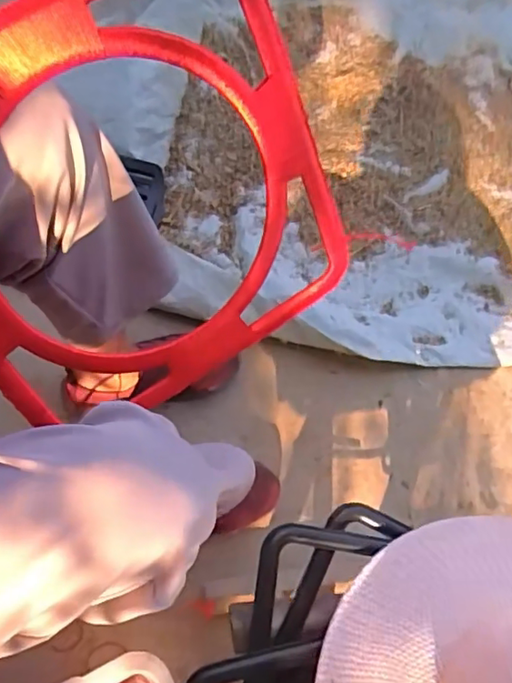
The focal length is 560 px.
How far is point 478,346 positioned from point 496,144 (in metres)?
0.388

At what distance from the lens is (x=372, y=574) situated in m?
0.485

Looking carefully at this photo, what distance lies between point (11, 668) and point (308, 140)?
69.4 centimetres

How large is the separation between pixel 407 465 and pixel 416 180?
18.58 inches

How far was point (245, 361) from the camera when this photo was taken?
0.817 m

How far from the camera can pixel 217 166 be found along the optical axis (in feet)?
3.128

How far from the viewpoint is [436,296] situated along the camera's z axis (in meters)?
0.906

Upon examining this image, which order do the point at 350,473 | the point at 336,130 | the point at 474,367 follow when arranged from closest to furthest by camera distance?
1. the point at 350,473
2. the point at 474,367
3. the point at 336,130

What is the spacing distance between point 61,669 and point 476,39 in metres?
1.253

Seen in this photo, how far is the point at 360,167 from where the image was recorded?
963 mm

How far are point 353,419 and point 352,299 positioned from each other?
184mm

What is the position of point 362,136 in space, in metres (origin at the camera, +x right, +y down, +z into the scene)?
(0.179, -0.360, 0.998)

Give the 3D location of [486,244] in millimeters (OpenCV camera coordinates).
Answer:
(365, -160, 954)

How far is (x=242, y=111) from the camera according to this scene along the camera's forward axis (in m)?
0.430

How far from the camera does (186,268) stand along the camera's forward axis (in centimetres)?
78.5

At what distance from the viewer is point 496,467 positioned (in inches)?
33.04

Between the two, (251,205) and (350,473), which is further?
(251,205)

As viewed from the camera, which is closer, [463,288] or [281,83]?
[281,83]

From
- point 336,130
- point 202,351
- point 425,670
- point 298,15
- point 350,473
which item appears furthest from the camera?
point 298,15

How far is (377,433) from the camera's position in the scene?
0.824m

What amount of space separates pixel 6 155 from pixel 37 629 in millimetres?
309

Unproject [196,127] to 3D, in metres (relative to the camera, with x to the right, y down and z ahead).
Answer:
(-0.108, -0.379, 0.971)

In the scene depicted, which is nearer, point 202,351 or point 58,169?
point 58,169
